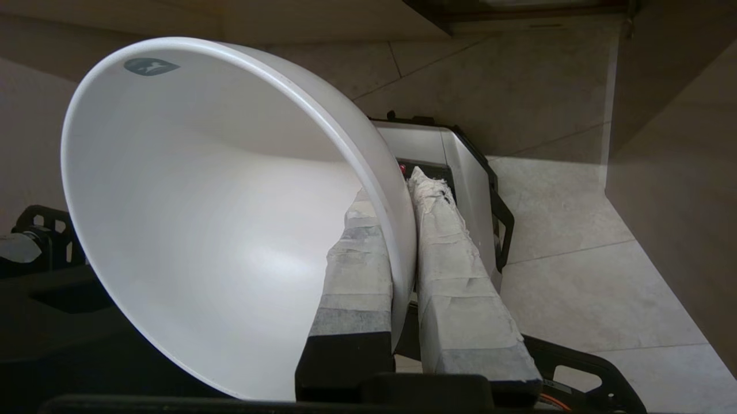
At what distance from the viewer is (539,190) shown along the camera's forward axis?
1105 mm

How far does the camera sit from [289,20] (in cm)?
74.2

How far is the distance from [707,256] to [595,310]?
0.837 meters

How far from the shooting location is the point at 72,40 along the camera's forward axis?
3.104ft

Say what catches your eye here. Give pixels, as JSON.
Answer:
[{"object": "white bowl", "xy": [219, 212]}]

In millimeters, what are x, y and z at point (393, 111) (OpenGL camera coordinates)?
(77, 315, -1213)

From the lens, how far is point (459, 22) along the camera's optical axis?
0.973 metres

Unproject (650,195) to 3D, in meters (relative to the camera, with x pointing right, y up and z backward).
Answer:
(0.475, 0.021, -0.620)

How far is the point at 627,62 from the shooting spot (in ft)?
2.668

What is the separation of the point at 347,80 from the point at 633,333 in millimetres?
1202

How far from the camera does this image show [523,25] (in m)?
0.937

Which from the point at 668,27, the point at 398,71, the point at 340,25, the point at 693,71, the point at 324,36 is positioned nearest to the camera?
the point at 693,71

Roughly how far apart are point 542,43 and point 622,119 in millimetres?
311

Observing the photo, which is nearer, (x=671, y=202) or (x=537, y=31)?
(x=671, y=202)

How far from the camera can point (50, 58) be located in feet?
2.985

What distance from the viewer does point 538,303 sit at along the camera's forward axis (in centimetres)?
120.3

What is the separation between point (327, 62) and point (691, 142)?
104.8cm

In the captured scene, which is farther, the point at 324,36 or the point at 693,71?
the point at 324,36
